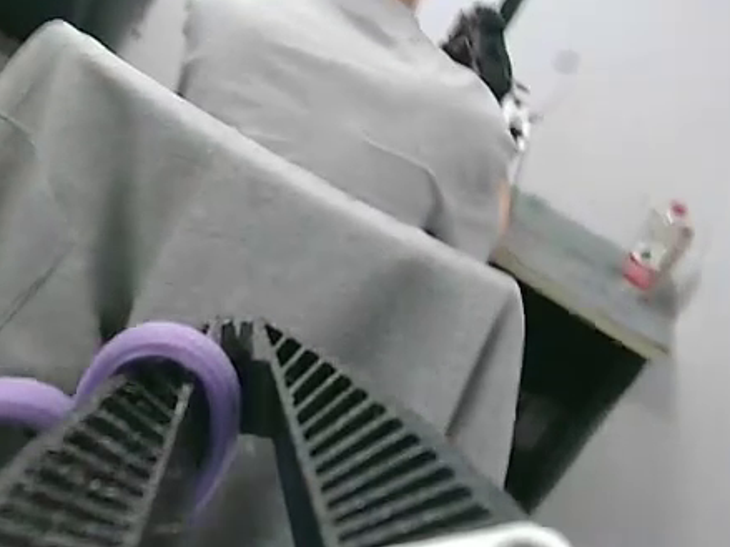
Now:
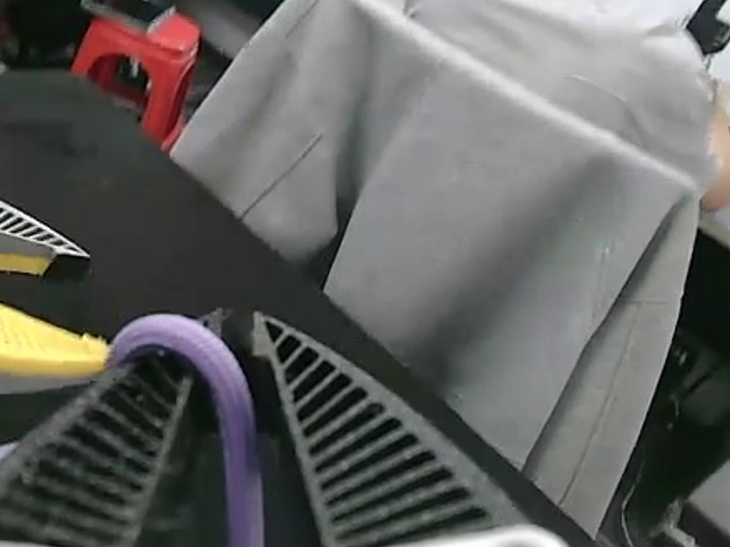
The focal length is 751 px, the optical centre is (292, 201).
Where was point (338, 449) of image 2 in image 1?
on the gripper
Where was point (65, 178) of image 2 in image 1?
out of view
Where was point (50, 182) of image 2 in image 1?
out of view
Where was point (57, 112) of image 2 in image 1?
out of view
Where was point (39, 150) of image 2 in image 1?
out of view
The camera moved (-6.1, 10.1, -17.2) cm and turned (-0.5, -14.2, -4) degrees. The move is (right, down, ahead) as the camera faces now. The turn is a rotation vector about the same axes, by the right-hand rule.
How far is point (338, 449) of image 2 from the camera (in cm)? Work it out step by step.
Same point in image 1: it moves with the camera, so can't triangulate
Depth ≈ 9.6 cm
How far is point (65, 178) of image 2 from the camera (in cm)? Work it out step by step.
Same point in image 1: out of view, so can't triangulate
Depth ≈ 70.2 cm
